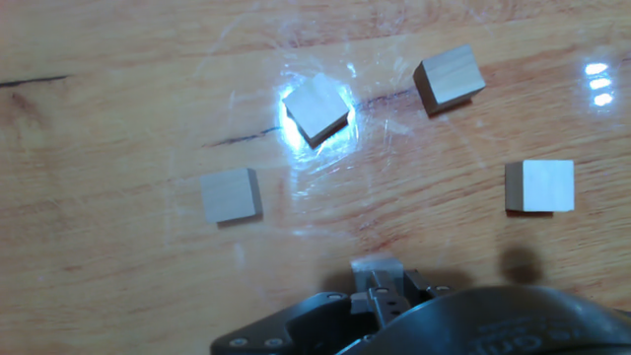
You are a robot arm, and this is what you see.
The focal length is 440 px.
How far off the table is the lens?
About 29.3 cm
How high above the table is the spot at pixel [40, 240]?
About 0.0 cm
